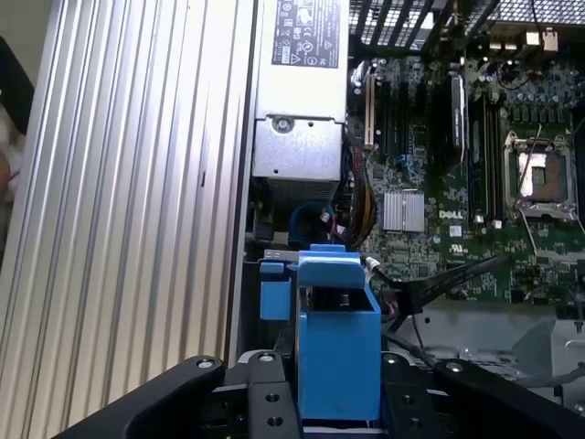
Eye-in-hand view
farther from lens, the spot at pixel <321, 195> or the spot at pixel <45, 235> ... the spot at pixel <45, 235>
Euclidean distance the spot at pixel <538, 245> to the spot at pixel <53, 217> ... 54.7 centimeters
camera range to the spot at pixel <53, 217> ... 41.3 centimeters
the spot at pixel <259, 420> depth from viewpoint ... 8.0 centimeters
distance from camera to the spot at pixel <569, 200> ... 39.5 centimeters
